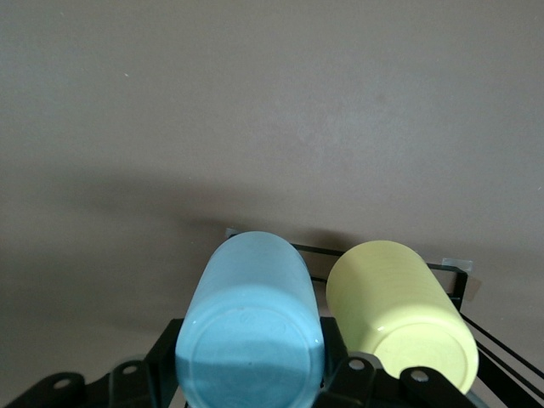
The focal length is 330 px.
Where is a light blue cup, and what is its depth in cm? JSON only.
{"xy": [250, 344], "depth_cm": 12.7}
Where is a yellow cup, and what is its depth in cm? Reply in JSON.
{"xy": [395, 314], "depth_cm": 15.2}
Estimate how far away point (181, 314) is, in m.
0.313
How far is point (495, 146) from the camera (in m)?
0.302
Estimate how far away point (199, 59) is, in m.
0.278
